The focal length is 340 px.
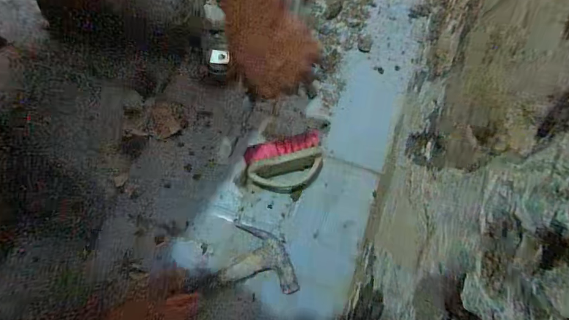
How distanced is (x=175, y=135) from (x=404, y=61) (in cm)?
41.8

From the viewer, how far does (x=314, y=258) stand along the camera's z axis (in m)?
0.538

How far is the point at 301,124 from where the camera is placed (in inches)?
23.04

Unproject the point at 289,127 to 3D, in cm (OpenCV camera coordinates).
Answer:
(0.9, -5.4, 58.4)

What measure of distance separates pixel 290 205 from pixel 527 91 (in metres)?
0.348

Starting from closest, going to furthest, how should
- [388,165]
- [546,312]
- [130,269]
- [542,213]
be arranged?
[546,312] < [542,213] < [130,269] < [388,165]

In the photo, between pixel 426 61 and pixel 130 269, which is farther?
pixel 426 61

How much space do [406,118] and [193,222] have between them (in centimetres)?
39.2

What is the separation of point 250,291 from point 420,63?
1.553ft

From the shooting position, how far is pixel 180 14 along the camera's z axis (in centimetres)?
57.1

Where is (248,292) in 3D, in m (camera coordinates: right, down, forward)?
(-0.054, 0.200, 0.519)

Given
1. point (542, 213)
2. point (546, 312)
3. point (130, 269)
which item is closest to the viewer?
point (546, 312)

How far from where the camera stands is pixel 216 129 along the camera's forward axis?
0.586m

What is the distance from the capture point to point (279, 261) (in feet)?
1.661

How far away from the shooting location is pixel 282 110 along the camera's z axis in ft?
1.931

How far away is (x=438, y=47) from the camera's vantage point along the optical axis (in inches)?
23.55

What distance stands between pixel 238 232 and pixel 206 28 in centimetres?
34.3

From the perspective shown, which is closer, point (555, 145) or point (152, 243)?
point (555, 145)

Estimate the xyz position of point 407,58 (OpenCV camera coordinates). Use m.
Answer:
(0.217, -0.180, 0.607)

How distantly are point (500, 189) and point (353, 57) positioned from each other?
1.272 ft

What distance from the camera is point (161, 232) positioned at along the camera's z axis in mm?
539

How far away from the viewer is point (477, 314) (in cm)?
26.3

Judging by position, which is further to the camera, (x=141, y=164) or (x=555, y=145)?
(x=141, y=164)
